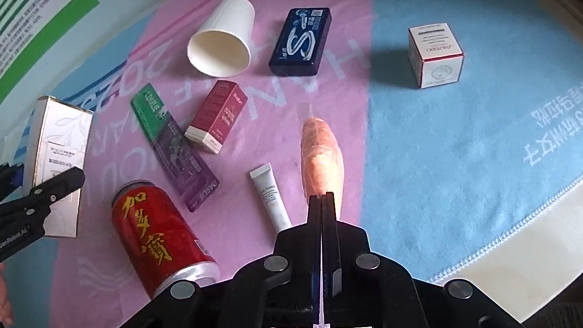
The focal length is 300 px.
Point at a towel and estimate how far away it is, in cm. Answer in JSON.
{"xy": [486, 154], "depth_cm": 22.3}
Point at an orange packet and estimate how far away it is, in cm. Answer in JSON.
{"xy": [321, 158], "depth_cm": 12.6}
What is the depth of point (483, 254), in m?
0.19
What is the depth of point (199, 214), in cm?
25.7
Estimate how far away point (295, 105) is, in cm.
29.1
